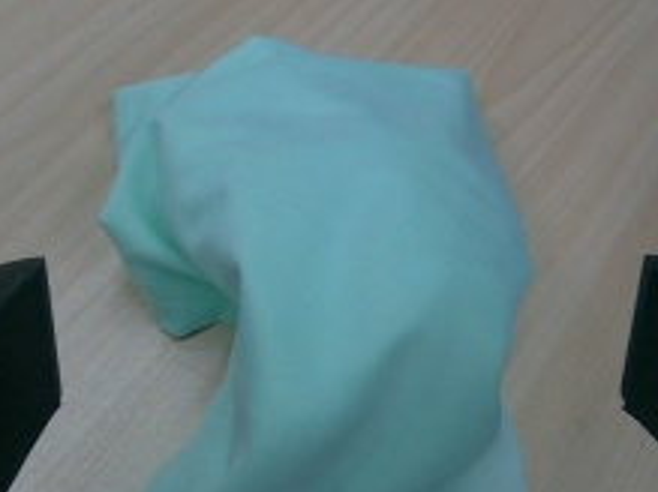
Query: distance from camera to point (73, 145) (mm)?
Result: 202 mm
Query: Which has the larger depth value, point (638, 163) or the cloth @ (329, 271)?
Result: point (638, 163)
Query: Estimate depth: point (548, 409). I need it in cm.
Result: 18.9 cm
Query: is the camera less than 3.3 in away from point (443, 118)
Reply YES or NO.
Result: NO
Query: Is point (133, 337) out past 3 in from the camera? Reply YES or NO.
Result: YES
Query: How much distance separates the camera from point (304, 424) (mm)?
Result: 115 mm
